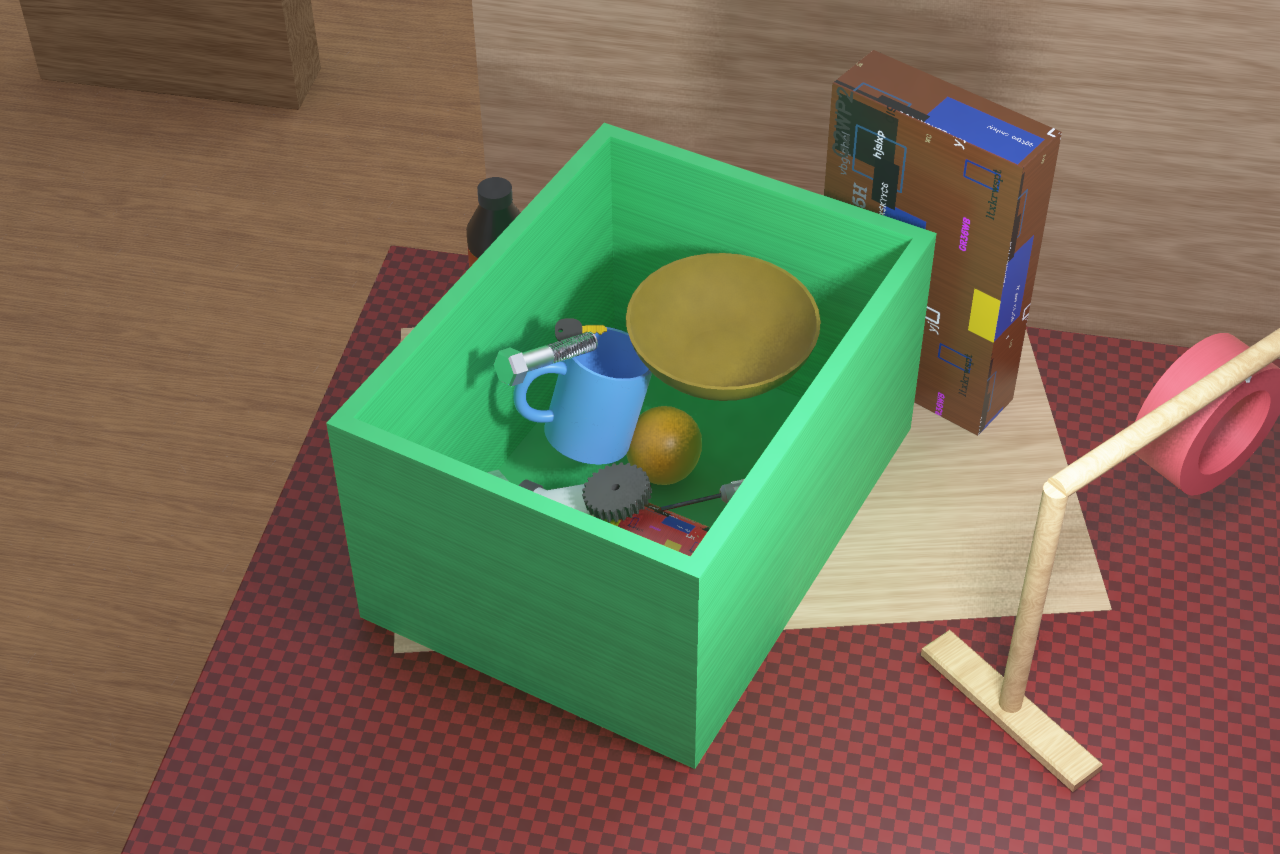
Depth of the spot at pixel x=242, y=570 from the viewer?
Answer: about 2.54 m
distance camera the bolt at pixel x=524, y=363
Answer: about 1.49 m
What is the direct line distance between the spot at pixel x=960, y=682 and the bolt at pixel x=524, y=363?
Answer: about 0.41 m
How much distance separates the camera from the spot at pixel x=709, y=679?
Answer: about 1.40 m
